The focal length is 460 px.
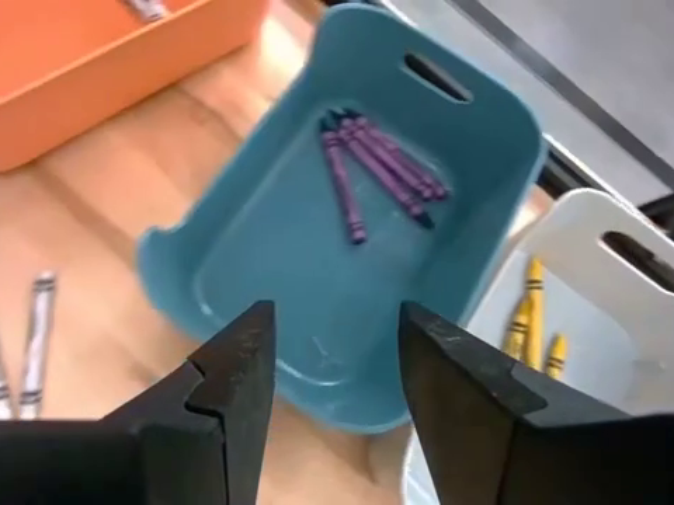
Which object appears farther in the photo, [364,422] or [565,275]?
[565,275]

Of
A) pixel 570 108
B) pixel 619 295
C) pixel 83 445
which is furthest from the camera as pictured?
pixel 570 108

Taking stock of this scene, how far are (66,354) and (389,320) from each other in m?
0.187

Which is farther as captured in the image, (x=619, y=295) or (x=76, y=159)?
(x=619, y=295)

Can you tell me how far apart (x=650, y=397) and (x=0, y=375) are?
37.3cm

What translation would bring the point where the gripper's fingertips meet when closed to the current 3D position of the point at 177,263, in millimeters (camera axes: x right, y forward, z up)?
(-87, 125, 13)

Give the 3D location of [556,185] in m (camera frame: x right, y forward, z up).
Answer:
(0.154, 0.331, 0.047)

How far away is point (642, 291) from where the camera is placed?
0.940 feet

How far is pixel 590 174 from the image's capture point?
340 mm

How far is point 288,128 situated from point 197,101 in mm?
69

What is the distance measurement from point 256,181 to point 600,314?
0.246 metres

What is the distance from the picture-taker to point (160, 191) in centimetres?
28.0

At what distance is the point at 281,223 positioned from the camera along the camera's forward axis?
288 mm

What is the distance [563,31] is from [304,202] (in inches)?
65.91

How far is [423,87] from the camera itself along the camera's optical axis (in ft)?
0.924

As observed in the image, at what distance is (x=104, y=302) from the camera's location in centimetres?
25.5

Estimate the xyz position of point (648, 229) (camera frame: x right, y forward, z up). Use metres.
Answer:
(0.165, 0.253, 0.012)

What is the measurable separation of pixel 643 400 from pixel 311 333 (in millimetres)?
207

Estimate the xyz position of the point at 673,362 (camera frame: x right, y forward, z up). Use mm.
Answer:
(201, 287, -66)

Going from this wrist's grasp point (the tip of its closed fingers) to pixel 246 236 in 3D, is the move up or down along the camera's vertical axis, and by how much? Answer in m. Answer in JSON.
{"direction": "up", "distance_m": 0.028}

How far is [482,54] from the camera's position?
4.879 feet

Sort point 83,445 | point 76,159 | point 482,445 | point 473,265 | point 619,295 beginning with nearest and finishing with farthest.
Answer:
point 83,445 → point 482,445 → point 473,265 → point 76,159 → point 619,295

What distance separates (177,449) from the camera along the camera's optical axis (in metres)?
0.039

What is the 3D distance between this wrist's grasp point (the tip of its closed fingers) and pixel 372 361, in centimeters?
16.3

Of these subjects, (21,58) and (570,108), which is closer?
(21,58)

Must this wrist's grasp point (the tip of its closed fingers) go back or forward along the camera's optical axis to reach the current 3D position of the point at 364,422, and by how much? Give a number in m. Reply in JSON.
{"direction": "forward", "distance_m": 0.084}

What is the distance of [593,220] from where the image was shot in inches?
10.47
